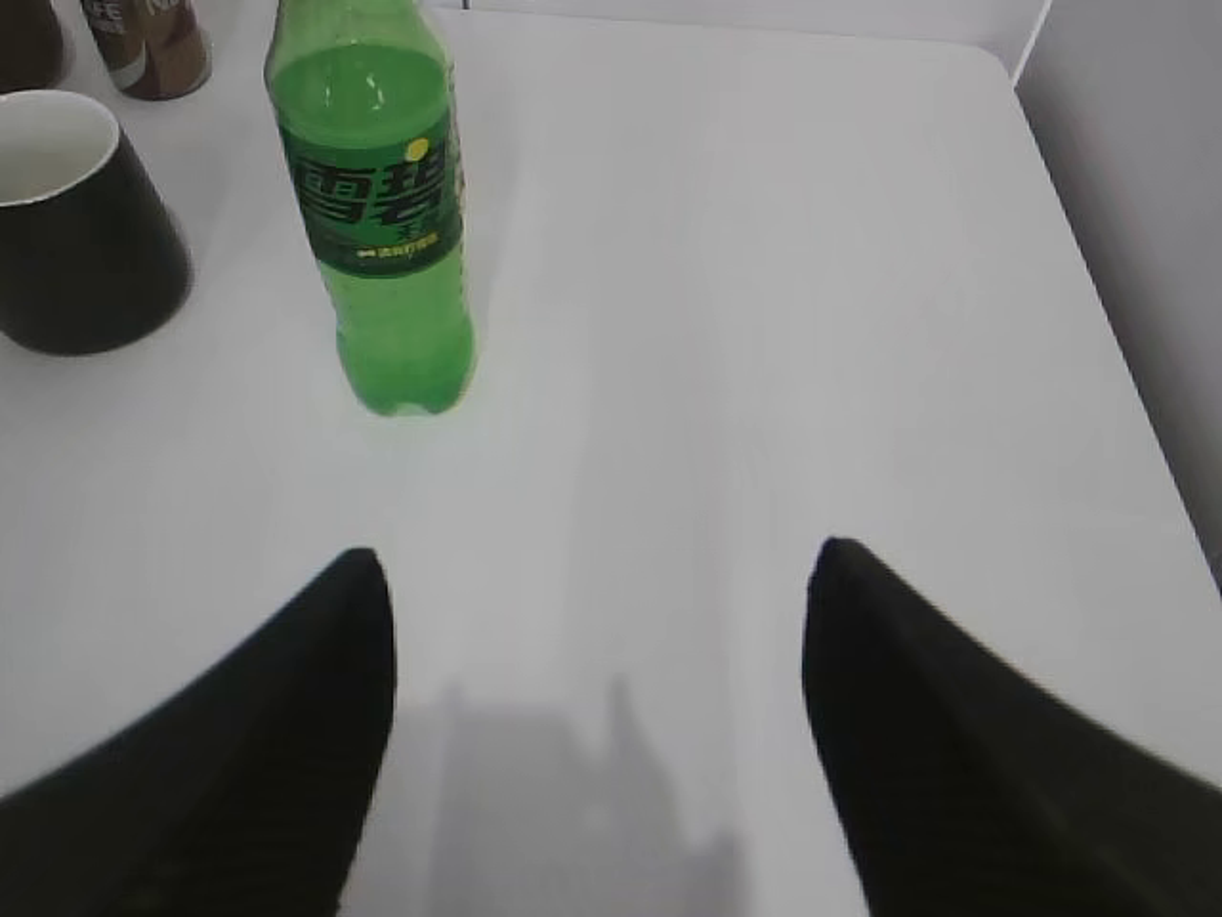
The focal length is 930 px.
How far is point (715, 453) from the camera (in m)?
0.413
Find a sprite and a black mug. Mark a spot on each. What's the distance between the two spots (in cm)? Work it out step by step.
Sprite: pixel (358, 67), depth ≈ 28.3 cm
Black mug: pixel (96, 266), depth ≈ 39.6 cm
Offset across the image ≈ 14.6 cm
Depth offset = 39.6 − 28.3 = 11.3 cm
Total distance = √(offset across the image² + depth offset²) = √(14.6² + 11.3²) = 18.5 cm
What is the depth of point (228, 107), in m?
0.557
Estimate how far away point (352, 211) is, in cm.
31.4
